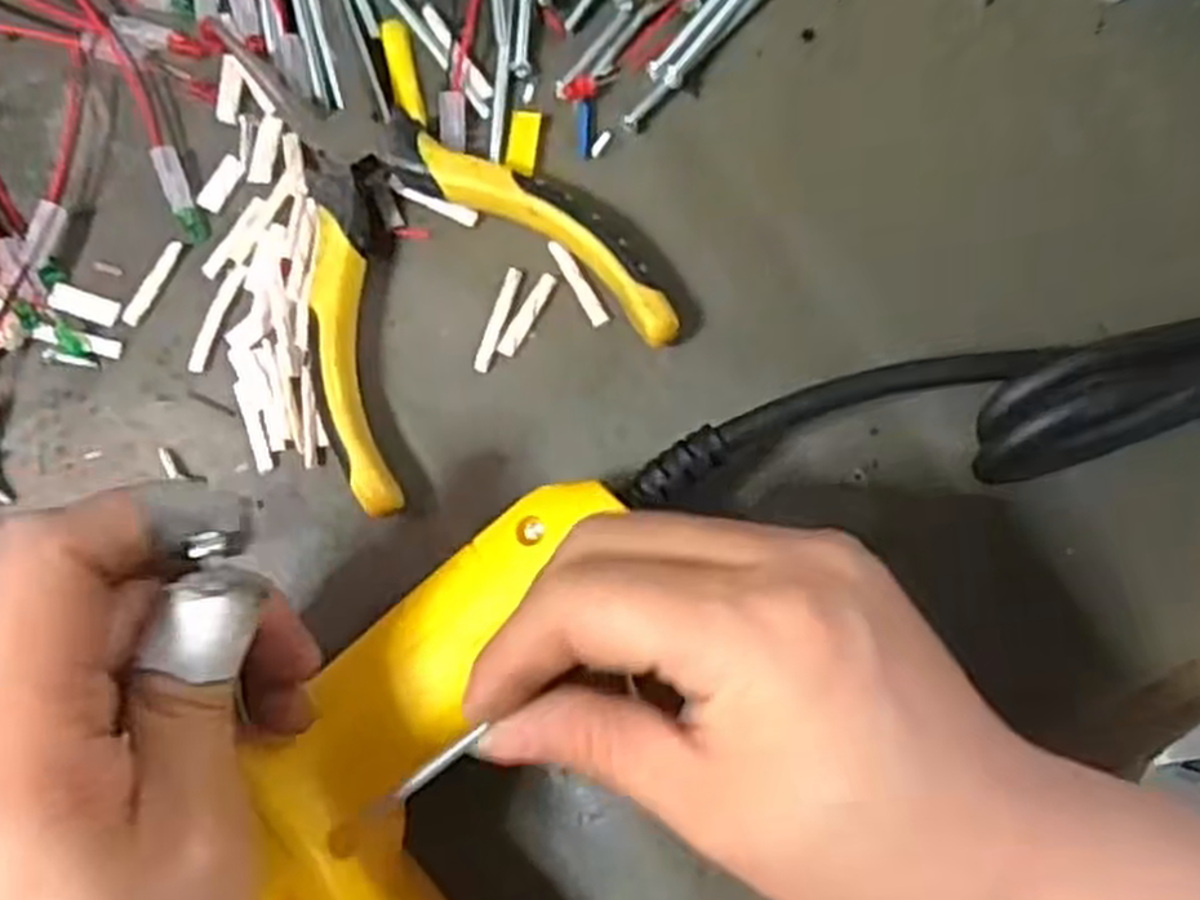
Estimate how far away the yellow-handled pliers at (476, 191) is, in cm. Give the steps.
Edges: (219, 22), (680, 339)
Physical size across the line of sight: about 15.5 cm
Apparent size = sqrt((680 - 219)^2 + (339 - 22)^2) = 559 px
Focal length: about 1000 px
Depth = focal length * physical size / apparent size = 1000 * 15.5 / 559 = 27.7 cm
